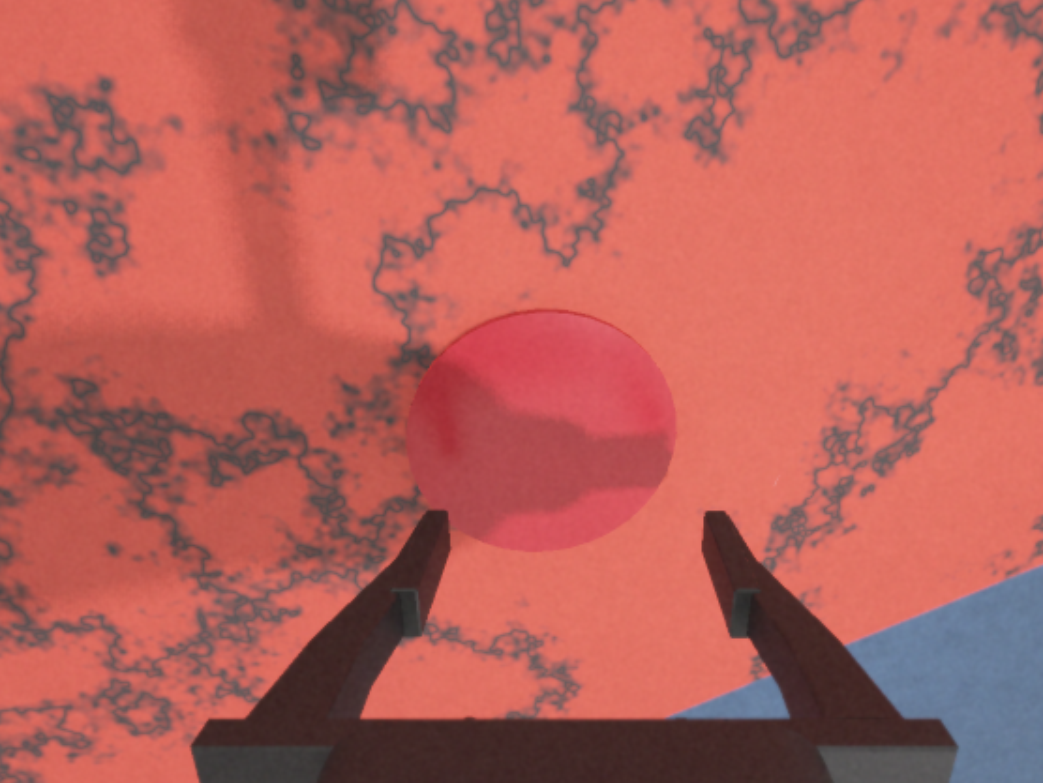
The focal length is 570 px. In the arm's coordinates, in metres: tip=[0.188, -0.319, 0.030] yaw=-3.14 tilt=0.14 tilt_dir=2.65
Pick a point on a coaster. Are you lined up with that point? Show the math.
Coaster: pixel (541, 430)
Going straight down, the gripper lands at: (566, 474)
Error right in the image ≈ -0.008 m
Error up in the image ≈ 0.017 m
Image right, in the arm's axes = (cos(yaw), sin(yaw)) = (cos(-3.14), sin(-3.14)) = (-1.000, -0.002)
Image up, in the arm's axes = (-sin(yaw), cos(yaw)) = (0.002, -1.000)
Move = error right × image right + error up × image up = -0.008 × (-1.000, -0.002) + 0.017 × (0.002, -1.000) = (0.008, -0.017) m
Target = tip + move = (0.188, -0.319) + (0.008, -0.017) = (0.196, -0.336) m
Length of the move = √(0.008² + (-0.017)²) = 0.019 m
Lined up (within 0.02 m)? 0.019 < 0.02, so yes
